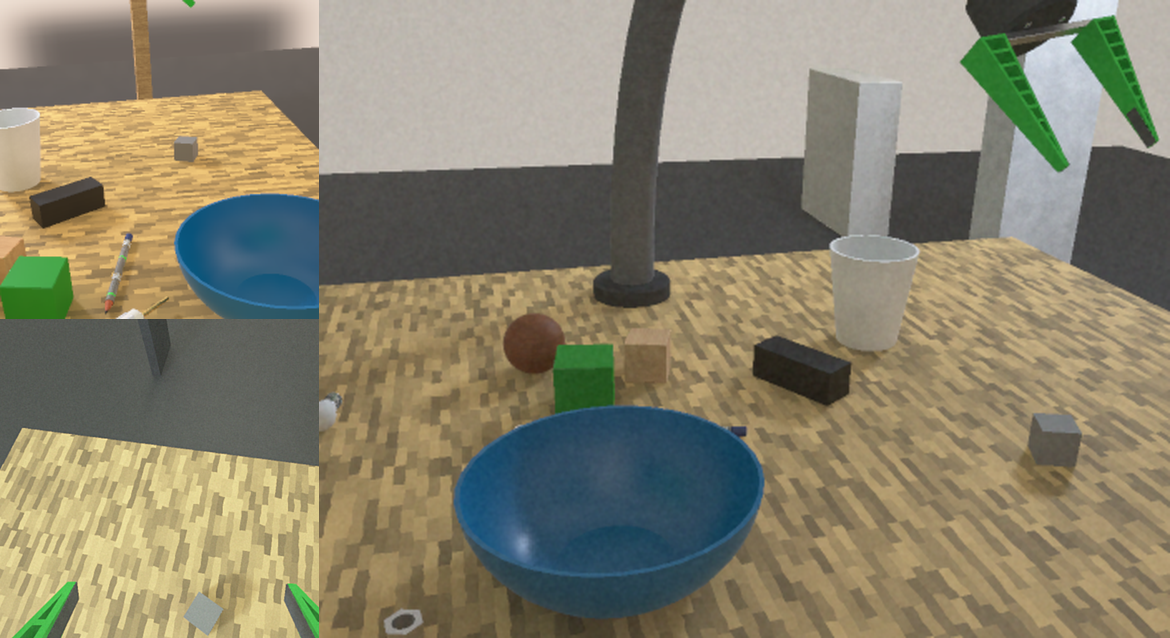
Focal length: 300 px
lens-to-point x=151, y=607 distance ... 357 millimeters.
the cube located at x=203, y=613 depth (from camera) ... 316 millimeters.
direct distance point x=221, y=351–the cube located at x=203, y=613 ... 1438 millimeters.
